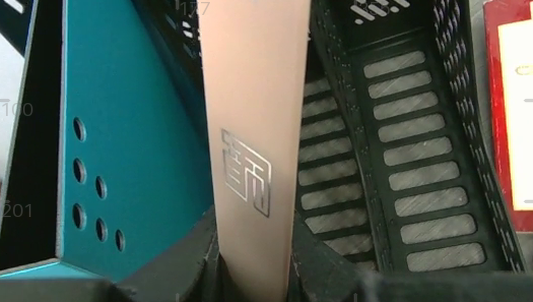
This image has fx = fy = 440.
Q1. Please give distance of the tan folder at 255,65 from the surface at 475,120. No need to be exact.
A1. Roughly 10 inches.

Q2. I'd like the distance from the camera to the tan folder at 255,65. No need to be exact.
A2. Roughly 3 inches.

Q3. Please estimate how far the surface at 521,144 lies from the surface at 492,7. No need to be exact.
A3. Just about 5 inches.

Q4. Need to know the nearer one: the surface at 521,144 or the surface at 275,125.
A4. The surface at 275,125 is closest.

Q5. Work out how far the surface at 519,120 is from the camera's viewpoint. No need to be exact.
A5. About 14 inches.

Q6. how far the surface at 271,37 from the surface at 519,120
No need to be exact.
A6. 13 inches

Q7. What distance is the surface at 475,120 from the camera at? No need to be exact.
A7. It's about 12 inches away.

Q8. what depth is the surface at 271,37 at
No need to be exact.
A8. Looks like 3 inches.

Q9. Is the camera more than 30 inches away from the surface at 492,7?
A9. No

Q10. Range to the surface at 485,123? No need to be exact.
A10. That's 15 inches.

